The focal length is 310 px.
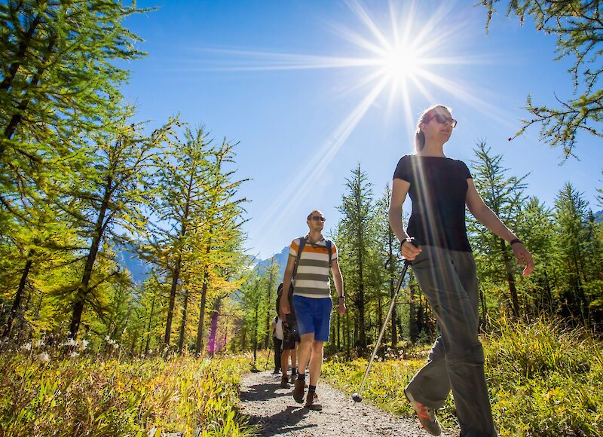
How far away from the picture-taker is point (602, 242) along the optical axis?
19.4 meters

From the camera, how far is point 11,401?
213cm

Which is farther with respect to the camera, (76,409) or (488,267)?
(488,267)

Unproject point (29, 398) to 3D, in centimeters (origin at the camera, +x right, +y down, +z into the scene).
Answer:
(-180, 119, 207)

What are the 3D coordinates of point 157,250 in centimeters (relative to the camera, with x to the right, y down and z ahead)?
(-483, 107, 1047)

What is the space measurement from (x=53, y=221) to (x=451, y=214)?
604cm

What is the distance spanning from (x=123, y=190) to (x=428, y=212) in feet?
34.4

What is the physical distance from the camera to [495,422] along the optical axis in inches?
122

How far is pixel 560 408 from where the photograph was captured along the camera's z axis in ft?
9.10

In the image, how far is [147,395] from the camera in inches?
114

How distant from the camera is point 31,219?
204 inches

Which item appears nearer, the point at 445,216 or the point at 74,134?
the point at 445,216

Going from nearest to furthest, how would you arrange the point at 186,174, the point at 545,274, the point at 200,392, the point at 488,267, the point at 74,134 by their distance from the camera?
the point at 200,392, the point at 74,134, the point at 186,174, the point at 488,267, the point at 545,274

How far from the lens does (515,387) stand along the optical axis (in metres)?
3.74

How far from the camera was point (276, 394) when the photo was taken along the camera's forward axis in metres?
5.48

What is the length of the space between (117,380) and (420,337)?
33575 millimetres

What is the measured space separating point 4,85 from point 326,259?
5.41 metres

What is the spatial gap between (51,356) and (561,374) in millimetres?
5930

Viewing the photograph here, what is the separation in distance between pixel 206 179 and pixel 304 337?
922 cm

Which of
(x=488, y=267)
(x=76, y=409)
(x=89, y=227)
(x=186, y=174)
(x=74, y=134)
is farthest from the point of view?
(x=488, y=267)

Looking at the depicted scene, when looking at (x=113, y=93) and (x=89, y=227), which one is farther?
(x=89, y=227)

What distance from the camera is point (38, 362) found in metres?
3.33

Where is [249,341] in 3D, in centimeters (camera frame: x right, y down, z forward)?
(-772, 1843, 4681)
